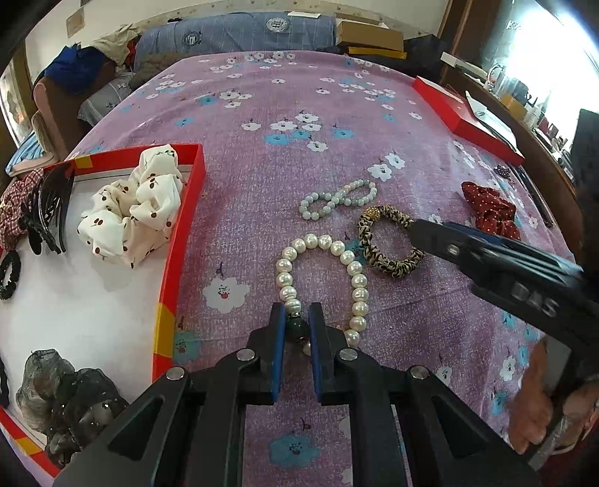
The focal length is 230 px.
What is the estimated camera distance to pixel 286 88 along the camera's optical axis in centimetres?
28.4

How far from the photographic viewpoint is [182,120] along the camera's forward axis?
0.219 meters

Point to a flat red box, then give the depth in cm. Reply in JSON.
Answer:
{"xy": [460, 112], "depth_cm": 30.0}

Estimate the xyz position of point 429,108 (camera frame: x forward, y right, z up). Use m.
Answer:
(0.350, 0.271, 0.293)

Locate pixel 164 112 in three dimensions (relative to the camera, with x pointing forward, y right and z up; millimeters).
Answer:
(226, -175, 181)

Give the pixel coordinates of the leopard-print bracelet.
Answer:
(389, 239)

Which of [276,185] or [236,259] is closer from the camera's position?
[236,259]

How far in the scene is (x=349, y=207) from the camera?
175mm

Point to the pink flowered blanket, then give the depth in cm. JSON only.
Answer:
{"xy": [299, 149], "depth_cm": 20.4}

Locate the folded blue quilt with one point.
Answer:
[239,33]

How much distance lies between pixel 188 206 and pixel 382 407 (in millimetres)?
146

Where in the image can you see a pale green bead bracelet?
[337, 198]

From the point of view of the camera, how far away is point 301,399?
10.5 cm

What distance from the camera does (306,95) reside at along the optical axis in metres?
0.276

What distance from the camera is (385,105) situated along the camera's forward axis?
301 mm

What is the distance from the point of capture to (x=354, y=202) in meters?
0.177

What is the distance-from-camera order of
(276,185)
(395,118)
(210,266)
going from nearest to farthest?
1. (210,266)
2. (276,185)
3. (395,118)

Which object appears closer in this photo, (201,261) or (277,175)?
(201,261)

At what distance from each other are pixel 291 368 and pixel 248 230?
0.091 m

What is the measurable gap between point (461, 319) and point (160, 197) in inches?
8.68

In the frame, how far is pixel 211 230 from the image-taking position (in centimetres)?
14.9

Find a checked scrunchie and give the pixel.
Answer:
(16, 206)

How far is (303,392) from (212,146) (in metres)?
0.215
